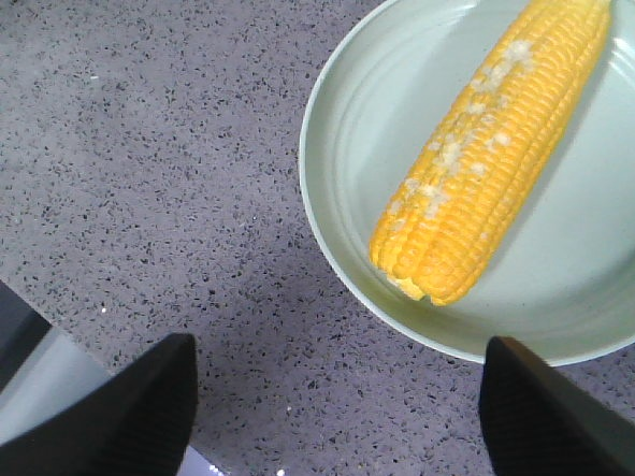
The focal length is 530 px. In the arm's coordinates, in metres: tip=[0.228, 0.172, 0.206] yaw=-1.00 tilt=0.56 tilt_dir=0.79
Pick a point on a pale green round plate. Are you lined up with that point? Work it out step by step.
Pale green round plate: pixel (586, 276)
Where the gripper would land: (375, 354)
Error right in the picture ≈ 0.093 m
Error up in the picture ≈ 0.036 m
Picture right, in the arm's axes = (cos(yaw), sin(yaw)) = (cos(-1.00), sin(-1.00)) = (0.540, -0.841)
Picture up, in the arm's axes = (-sin(yaw), cos(yaw)) = (0.841, 0.540)
Move = error right × picture right + error up × picture up = 0.093 × (0.540, -0.841) + 0.036 × (0.841, 0.540) = (0.080, -0.059) m
Goal = tip + move = (0.228, 0.172) + (0.080, -0.059) = (0.308, 0.113) m
Distance to move = √(0.080² + (-0.059)²) = 0.099 m
Lined up (within 0.02 m)? 0.099 ≥ 0.02, so no
